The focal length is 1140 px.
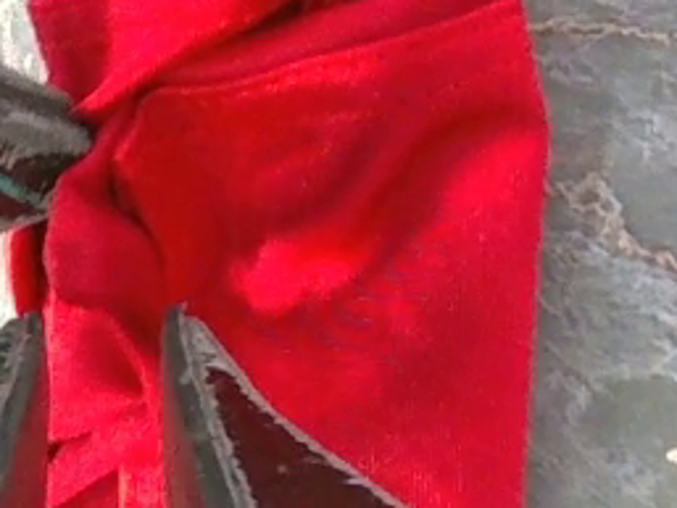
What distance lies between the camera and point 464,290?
0.505ft

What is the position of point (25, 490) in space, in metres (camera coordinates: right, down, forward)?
(-0.026, 0.020, 0.092)

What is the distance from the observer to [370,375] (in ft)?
0.520

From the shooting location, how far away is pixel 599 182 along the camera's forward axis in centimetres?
15.6

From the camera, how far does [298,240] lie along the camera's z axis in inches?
6.17

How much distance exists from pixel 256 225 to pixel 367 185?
0.016 metres

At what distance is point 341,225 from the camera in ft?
0.509

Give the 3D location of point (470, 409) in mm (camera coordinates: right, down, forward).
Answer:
(16, 20, 156)

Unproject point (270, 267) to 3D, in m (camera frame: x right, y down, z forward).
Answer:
(-0.010, 0.002, 0.158)

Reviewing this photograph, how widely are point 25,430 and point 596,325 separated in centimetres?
8.1

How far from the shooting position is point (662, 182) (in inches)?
6.00

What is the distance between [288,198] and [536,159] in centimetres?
3.2

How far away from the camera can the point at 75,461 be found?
0.173m

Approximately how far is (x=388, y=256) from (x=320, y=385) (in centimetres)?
2.1

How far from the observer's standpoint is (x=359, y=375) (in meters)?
0.159

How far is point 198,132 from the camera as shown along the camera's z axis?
0.153 meters
